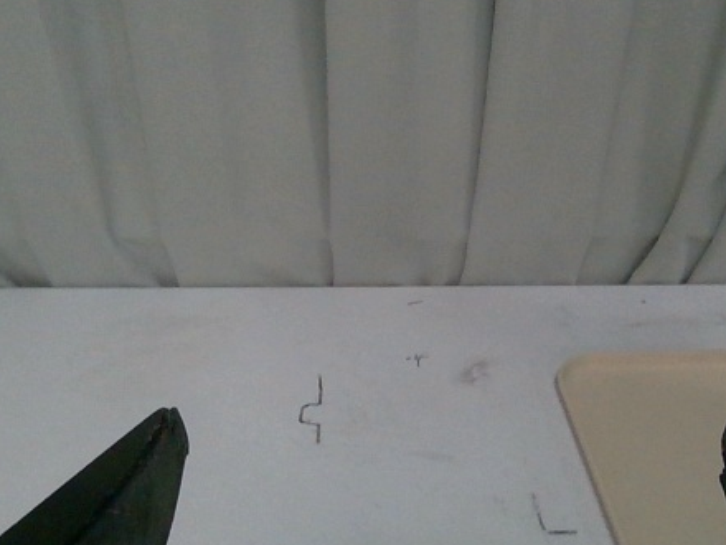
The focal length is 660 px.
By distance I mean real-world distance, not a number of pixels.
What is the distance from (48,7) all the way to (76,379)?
27.1cm

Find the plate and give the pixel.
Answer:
[677, 430]

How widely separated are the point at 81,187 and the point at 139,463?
0.509 meters

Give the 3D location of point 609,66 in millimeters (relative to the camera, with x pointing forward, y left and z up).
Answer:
(480, -182, 152)

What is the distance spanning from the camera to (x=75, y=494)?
0.258ft

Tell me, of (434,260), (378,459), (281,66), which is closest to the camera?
(378,459)

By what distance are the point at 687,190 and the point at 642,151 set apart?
0.176ft

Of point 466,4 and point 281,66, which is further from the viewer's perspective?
point 281,66

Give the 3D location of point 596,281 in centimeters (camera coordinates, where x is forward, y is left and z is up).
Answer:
(61.6, -22.1, -0.9)

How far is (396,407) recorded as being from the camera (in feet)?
1.571

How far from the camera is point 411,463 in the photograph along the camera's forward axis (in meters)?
0.431

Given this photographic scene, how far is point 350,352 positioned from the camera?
53.5cm

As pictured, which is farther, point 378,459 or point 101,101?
point 101,101

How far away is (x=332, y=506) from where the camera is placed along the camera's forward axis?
40.2 cm

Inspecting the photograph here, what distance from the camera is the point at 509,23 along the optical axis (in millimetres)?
456

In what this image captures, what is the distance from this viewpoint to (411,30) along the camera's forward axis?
1.514ft

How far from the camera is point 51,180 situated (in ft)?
1.765

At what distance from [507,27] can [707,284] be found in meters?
0.333
